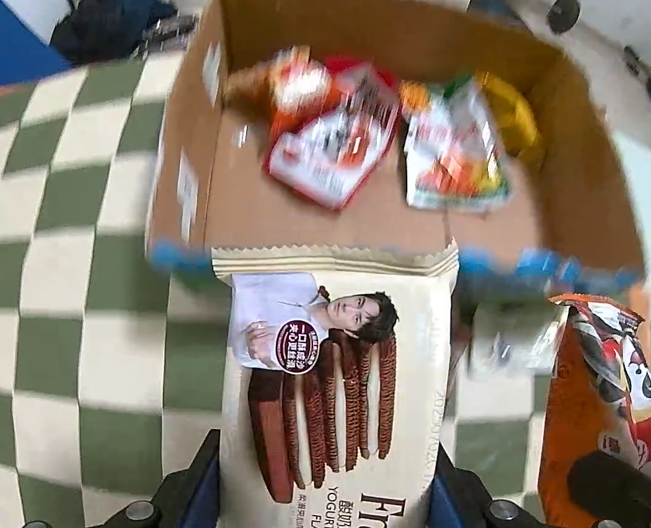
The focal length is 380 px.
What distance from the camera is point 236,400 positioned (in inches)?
3.65

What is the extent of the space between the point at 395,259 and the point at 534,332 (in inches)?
10.49

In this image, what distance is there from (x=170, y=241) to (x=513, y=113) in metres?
0.308

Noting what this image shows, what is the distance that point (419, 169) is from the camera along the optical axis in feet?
1.041

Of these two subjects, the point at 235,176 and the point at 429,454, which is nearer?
the point at 429,454

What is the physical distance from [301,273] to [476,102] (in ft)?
0.964

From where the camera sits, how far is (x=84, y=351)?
0.259 m

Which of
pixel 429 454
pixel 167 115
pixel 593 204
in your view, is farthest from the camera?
pixel 593 204

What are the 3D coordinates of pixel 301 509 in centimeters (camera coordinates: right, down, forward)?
(-0.6, 6.2, 8.3)

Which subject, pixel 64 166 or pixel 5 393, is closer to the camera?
pixel 5 393

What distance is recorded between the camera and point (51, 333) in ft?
0.852

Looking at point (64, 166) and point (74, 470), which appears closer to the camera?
point (74, 470)

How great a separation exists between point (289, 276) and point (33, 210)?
0.335 meters

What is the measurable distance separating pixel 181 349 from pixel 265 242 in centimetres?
10.3

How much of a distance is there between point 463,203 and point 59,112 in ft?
1.382

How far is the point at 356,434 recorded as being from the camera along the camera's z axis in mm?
87

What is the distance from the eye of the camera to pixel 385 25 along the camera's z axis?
291 millimetres

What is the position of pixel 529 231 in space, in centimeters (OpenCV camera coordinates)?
(18.9, -3.7, 32.2)

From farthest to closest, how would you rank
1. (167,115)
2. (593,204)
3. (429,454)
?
1. (593,204)
2. (167,115)
3. (429,454)

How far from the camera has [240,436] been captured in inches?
3.54

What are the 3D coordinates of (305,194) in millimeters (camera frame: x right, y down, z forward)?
(-15, -56, 303)

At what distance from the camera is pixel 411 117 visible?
0.328 meters

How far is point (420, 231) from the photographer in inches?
12.13
